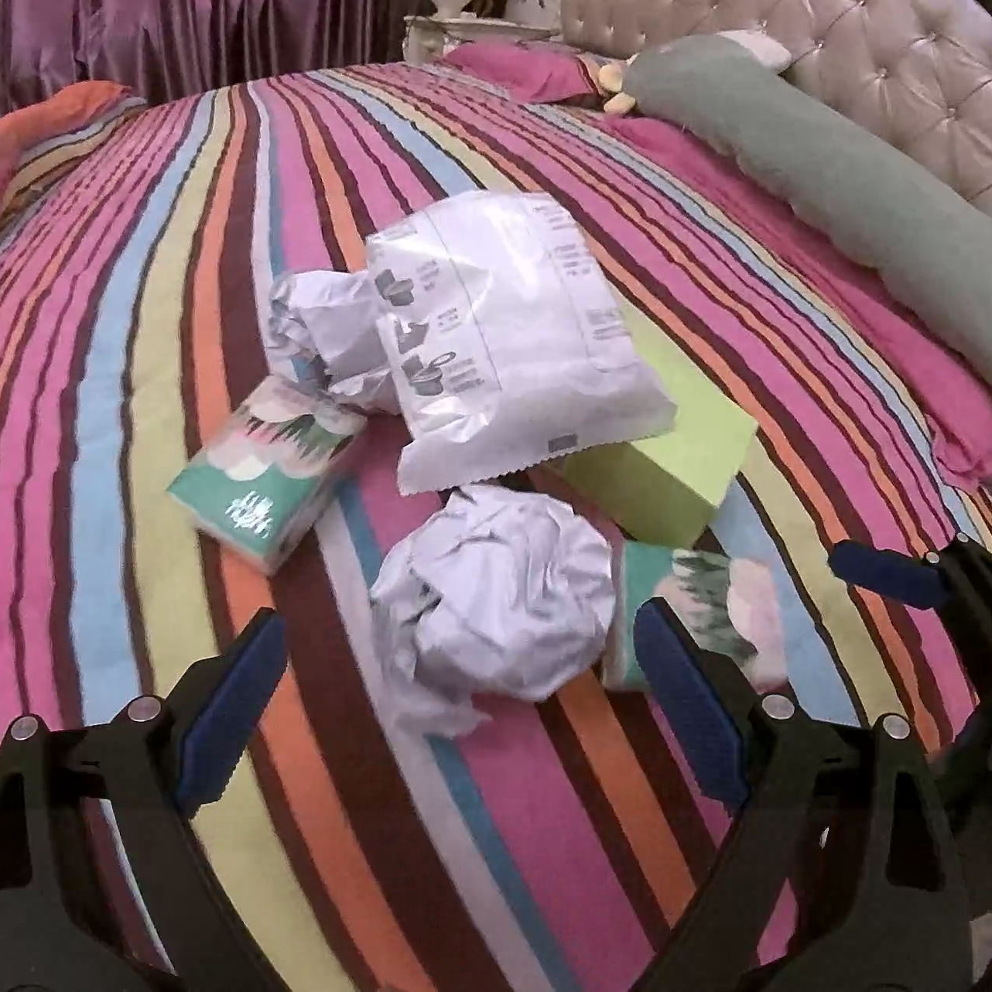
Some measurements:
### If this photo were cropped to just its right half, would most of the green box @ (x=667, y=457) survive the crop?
yes

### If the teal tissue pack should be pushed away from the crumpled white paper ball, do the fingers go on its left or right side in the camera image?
right

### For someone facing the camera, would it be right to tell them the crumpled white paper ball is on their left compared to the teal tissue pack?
yes

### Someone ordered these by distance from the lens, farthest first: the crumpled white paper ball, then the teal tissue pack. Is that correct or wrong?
wrong

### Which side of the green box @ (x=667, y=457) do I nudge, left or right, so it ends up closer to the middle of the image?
right

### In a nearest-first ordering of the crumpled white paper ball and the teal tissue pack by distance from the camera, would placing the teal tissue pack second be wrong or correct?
correct

